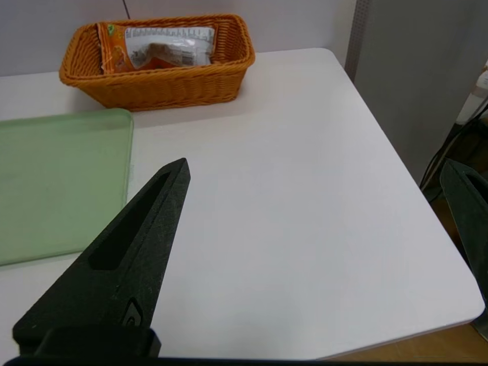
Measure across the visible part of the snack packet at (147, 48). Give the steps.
Actual span: about 19.6 cm
Endpoints: (101, 48), (212, 48)
Span in pixels = 212 - 101 = 111 px
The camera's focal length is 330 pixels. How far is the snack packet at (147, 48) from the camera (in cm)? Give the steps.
Distance = focal length * actual span / span in pixels = 330 * 19.6 / 111 = 58.3 cm
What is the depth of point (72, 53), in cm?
51.6
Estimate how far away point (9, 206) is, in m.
0.423
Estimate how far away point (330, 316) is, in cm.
34.9
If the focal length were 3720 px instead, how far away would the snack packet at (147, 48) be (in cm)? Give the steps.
Distance = focal length * actual span / span in pixels = 3720 * 19.6 / 111 = 656.9 cm
